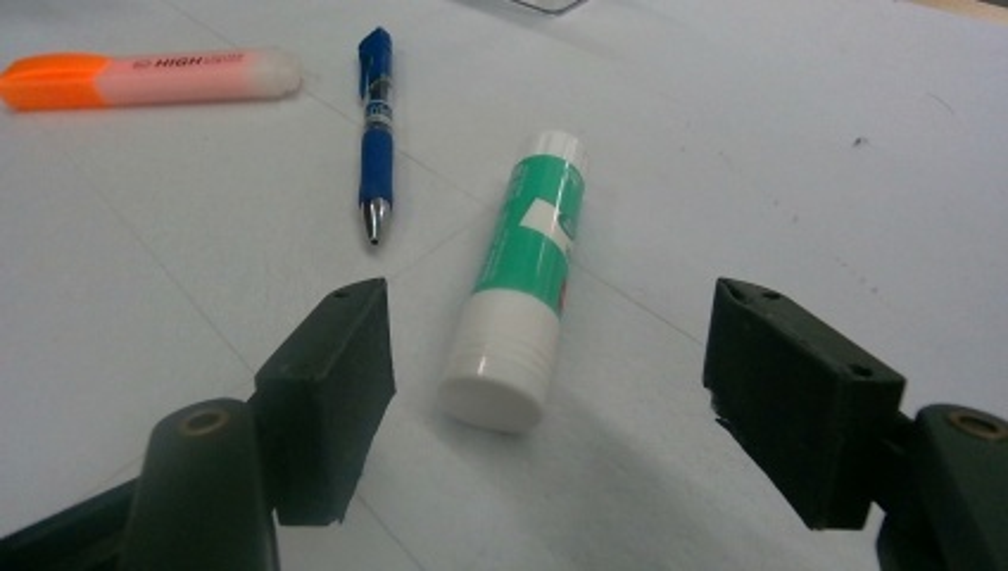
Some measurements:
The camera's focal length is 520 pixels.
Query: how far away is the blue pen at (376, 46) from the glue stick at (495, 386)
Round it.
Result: Straight-line distance, the glue stick at (495, 386) to the blue pen at (376, 46): 19 cm.
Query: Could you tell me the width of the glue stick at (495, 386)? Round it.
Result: From the image, the width of the glue stick at (495, 386) is estimated at 2 cm.
